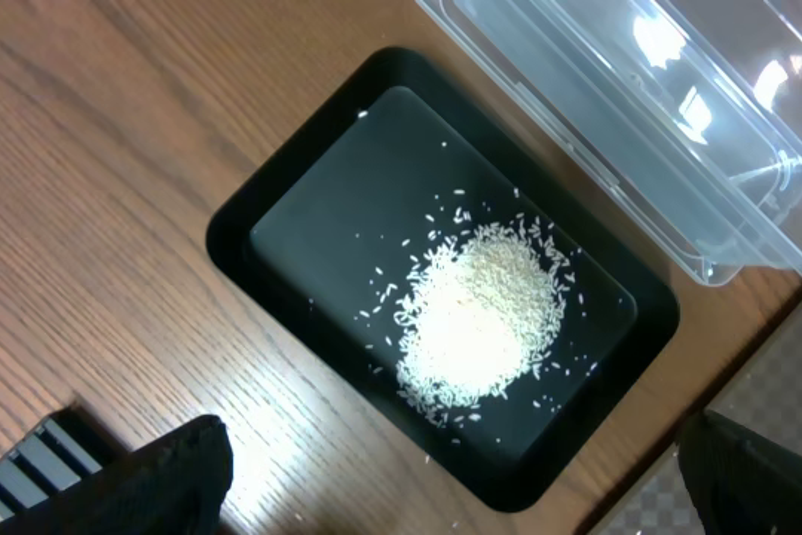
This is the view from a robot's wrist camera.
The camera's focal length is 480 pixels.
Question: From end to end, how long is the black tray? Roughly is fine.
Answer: 29 cm

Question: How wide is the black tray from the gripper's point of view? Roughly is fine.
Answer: 20 cm

